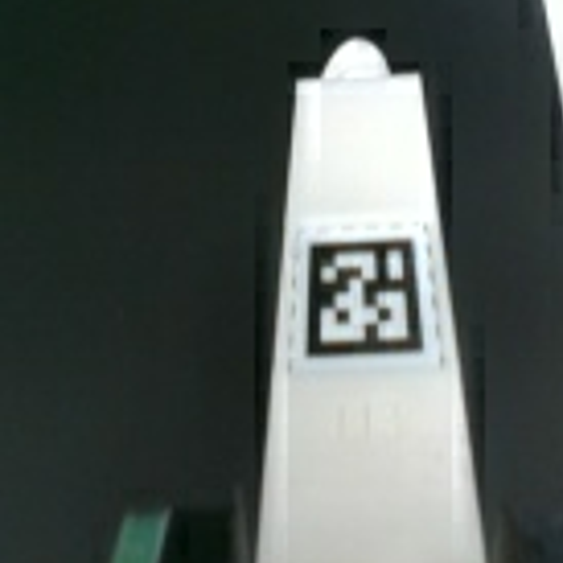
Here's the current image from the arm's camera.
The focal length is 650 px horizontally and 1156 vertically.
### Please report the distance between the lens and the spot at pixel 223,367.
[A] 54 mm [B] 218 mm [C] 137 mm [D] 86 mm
[B] 218 mm

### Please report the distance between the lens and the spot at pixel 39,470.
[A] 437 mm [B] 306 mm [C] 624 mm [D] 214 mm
[D] 214 mm

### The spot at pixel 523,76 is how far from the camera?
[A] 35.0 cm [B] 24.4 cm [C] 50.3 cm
[B] 24.4 cm

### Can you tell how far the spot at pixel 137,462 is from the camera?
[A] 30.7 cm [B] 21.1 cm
[B] 21.1 cm

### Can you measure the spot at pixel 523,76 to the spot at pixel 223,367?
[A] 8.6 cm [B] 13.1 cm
[B] 13.1 cm

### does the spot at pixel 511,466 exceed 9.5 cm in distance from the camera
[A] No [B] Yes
[B] Yes

